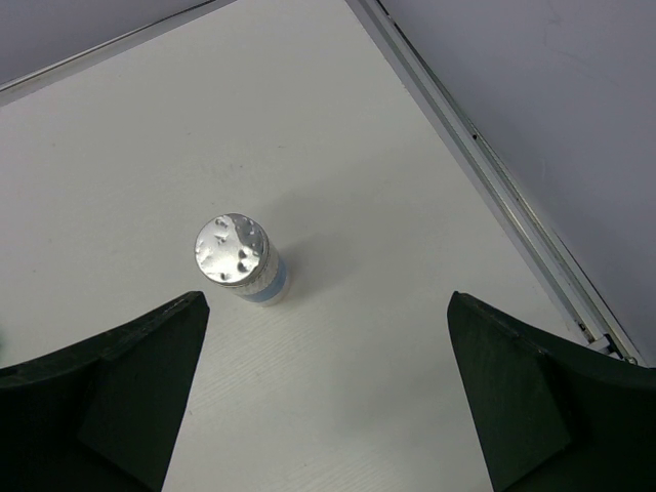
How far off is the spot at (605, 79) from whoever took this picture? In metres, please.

0.346m

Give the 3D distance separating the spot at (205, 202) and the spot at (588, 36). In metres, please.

0.416m

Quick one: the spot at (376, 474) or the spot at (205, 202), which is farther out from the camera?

the spot at (205, 202)

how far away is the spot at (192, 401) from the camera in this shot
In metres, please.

0.423m

